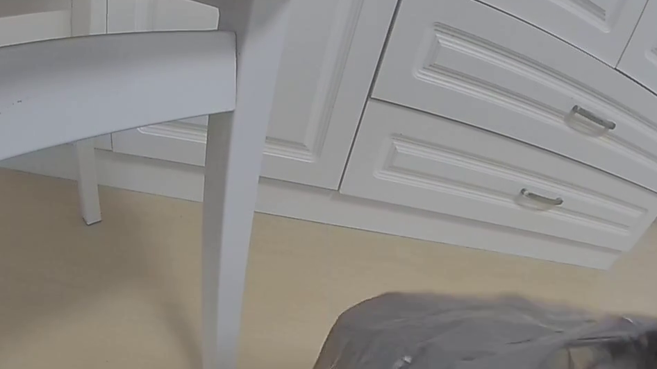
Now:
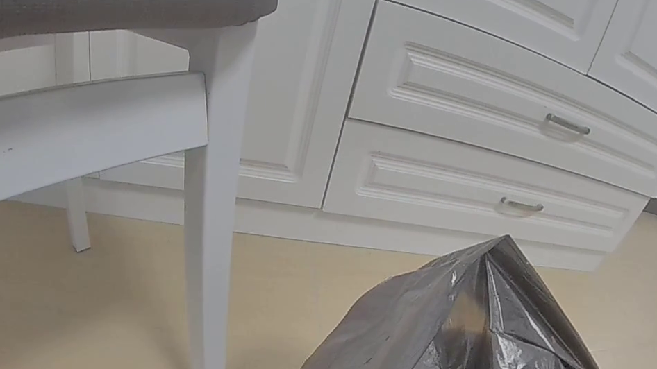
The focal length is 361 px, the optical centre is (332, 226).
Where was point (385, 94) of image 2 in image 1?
[410, 75]
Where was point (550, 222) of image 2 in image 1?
[568, 217]
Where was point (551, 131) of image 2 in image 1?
[576, 124]
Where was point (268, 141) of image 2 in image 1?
[287, 118]
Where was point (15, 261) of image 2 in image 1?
[24, 233]
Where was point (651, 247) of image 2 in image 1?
out of view
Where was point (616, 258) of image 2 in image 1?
[630, 258]
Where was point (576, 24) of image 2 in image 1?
[607, 15]
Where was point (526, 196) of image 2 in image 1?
[546, 189]
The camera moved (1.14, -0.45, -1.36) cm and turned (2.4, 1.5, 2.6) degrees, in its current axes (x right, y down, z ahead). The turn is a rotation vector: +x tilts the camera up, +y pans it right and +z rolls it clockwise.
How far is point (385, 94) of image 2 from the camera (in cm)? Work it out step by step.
In image 1: (410, 75)
Lens distortion: too large to triangulate
Depth ≈ 52.7 cm
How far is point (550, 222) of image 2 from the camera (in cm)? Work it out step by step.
In image 1: (568, 217)
Lens distortion: too large to triangulate
Depth ≈ 72.5 cm
